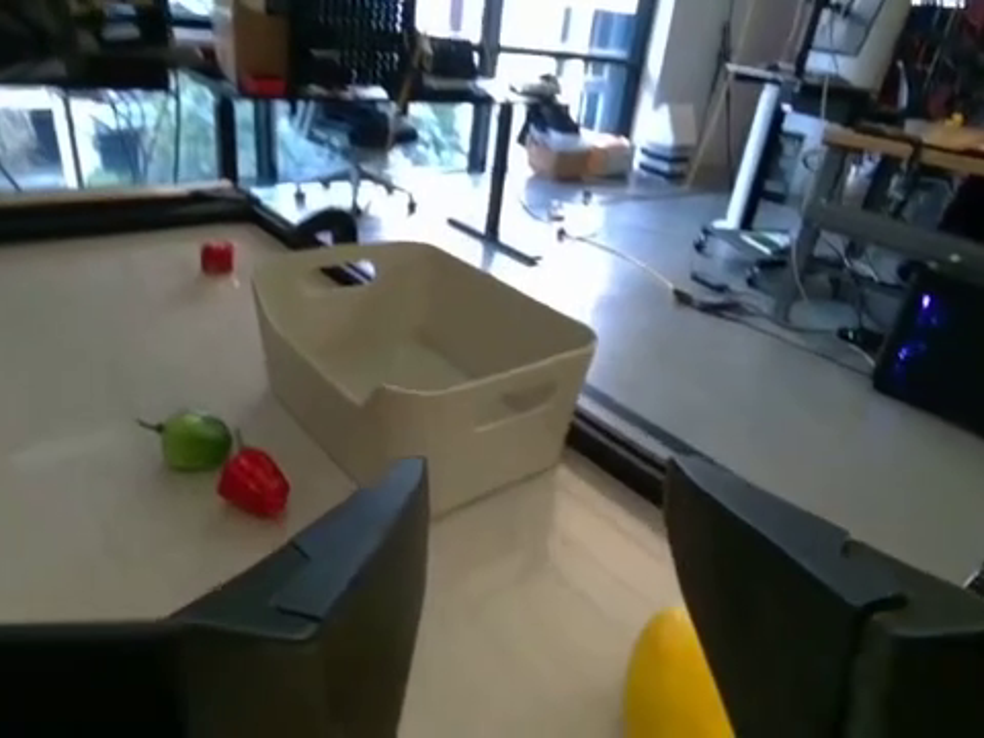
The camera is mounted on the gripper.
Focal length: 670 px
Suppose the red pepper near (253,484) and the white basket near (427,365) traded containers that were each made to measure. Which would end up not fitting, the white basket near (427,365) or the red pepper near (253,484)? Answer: The white basket.
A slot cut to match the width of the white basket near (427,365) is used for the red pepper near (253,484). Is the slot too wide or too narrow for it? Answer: Too wide.
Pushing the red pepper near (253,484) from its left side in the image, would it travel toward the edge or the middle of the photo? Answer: The middle.
